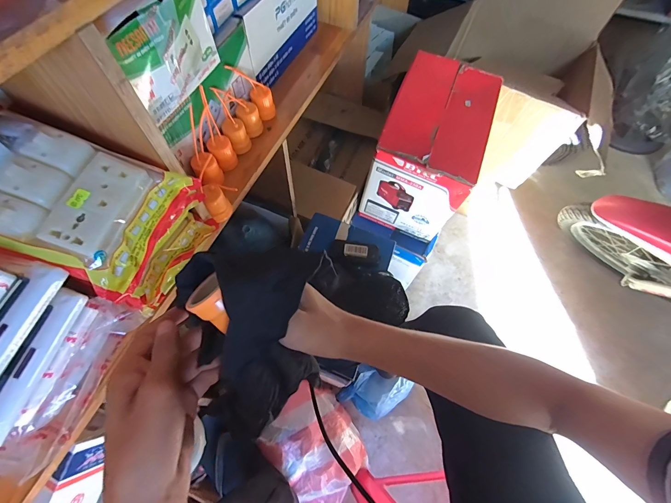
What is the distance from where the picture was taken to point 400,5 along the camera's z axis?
118.1 centimetres

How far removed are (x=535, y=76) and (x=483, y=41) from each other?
0.698 feet

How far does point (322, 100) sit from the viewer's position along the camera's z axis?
3.255ft

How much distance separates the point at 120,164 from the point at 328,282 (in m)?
0.243

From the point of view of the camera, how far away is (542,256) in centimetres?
123.2

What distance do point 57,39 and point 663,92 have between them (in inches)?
77.25

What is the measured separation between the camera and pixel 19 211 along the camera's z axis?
27.8cm

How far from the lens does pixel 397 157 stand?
666 mm

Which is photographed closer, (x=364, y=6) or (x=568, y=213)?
(x=364, y=6)

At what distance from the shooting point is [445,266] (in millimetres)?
1194

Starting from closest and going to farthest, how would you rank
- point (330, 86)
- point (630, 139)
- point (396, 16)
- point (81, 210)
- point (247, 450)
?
1. point (81, 210)
2. point (247, 450)
3. point (330, 86)
4. point (396, 16)
5. point (630, 139)

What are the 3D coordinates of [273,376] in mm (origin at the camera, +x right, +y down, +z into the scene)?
(-52, 106, 258)

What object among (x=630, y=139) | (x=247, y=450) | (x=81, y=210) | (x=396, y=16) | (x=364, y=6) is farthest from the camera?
(x=630, y=139)

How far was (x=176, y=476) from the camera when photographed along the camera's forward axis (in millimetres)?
225

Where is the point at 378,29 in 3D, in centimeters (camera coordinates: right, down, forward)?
(17.2, -88.9, 122.9)

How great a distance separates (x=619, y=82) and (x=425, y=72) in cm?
198.4

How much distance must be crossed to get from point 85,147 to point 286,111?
0.371 meters

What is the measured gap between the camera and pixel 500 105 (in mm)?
894

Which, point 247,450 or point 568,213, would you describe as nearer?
point 247,450

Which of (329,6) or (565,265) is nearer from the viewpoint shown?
(329,6)

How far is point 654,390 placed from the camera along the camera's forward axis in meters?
1.041

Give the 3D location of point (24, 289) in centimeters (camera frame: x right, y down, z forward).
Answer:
(-26.8, 3.3, 26.5)

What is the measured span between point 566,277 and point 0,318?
1516 millimetres
